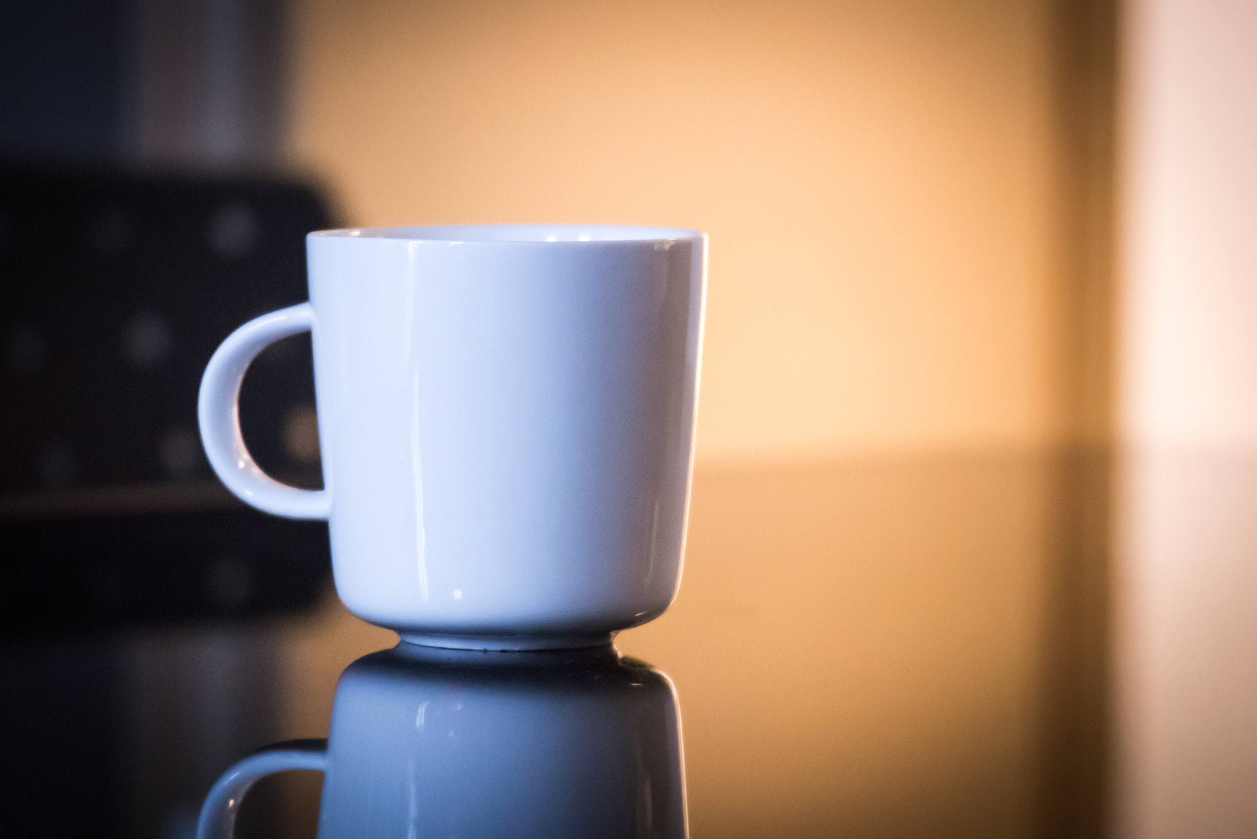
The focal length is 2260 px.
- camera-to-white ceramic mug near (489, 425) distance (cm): 45.1
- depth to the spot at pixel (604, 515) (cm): 45.8
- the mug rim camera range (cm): 51.3
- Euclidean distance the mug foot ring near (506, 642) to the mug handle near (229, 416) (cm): 8.0
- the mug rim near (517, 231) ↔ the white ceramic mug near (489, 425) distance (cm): 7.6
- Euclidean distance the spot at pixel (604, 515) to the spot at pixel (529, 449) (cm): 2.1
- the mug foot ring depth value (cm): 46.9
